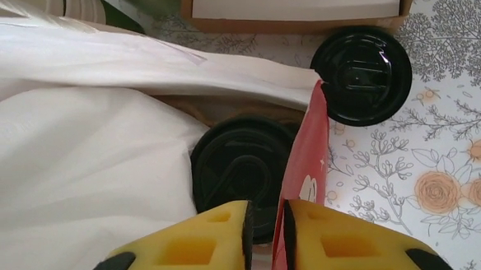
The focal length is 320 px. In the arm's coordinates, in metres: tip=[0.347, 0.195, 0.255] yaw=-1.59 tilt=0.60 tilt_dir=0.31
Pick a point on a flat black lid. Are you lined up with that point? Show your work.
Flat black lid: at (361, 75)
Going straight down, the gripper lands at: (317, 155)
Offset right in the picture ≈ 0.046 m
Offset up in the picture ≈ 0.076 m
Picture right, in the arm's axes = (cos(yaw), sin(yaw)) = (cos(-1.59), sin(-1.59)) = (-0.019, -1.000)
Picture up, in the arm's axes = (-sin(yaw), cos(yaw)) = (1.000, -0.019)
Move = offset right × picture right + offset up × picture up = 0.046 × (-0.019, -1.000) + 0.076 × (1.000, -0.019) = (0.075, -0.047) m
Target = tip + move = (0.347, 0.195) + (0.075, -0.047) = (0.422, 0.148) m
Length of the move = √(0.075² + (-0.047)²) = 0.089 m
Lined up (within 0.02 m)? 0.089 ≥ 0.02, so no
